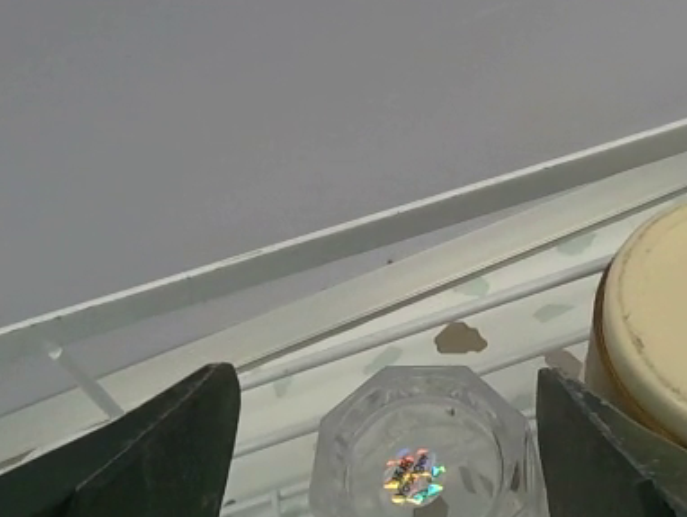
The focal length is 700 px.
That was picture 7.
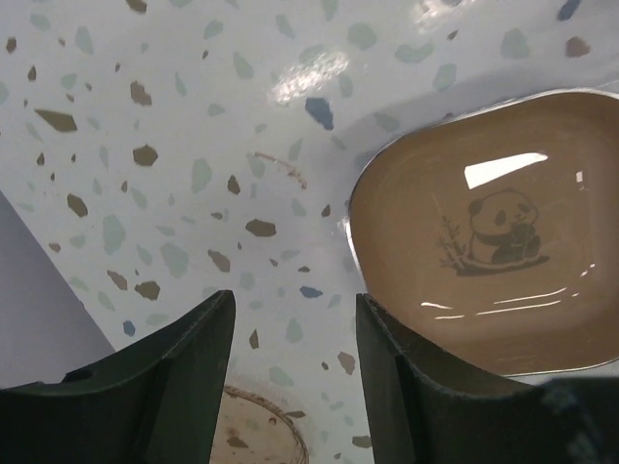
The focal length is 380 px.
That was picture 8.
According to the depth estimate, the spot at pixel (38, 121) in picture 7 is 221mm from the camera.
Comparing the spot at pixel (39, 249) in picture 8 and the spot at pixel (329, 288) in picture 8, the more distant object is the spot at pixel (39, 249) in picture 8.
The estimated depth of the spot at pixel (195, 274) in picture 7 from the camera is 158mm.
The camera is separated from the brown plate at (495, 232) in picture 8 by 213mm.
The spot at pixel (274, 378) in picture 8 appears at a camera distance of 302mm.
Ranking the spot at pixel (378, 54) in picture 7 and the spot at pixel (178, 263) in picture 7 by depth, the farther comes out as the spot at pixel (178, 263) in picture 7.
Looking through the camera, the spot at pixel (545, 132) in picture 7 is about 282mm away.
